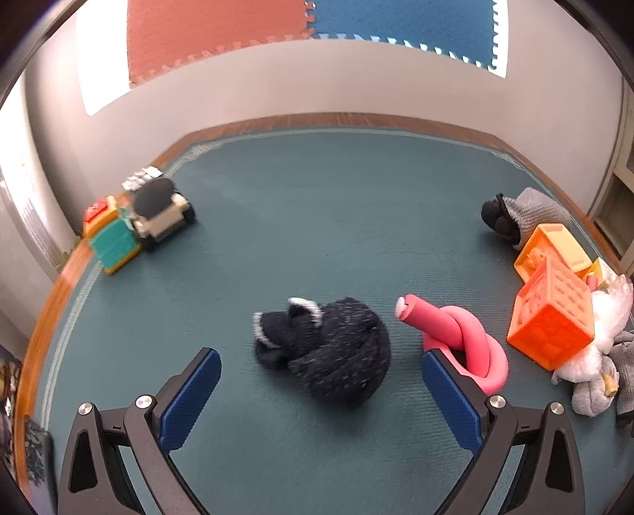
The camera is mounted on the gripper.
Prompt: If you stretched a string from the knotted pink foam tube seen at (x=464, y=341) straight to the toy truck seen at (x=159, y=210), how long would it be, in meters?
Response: 0.265 meters

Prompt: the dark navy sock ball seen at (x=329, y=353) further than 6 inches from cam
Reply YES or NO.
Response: NO

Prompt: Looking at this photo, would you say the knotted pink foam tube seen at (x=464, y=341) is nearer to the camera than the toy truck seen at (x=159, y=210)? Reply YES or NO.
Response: YES

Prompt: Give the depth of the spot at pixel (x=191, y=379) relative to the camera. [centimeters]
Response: 7.9 centimeters

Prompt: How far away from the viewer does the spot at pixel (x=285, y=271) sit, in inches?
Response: 7.2 inches

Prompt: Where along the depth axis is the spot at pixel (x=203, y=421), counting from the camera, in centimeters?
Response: 11.2 centimeters

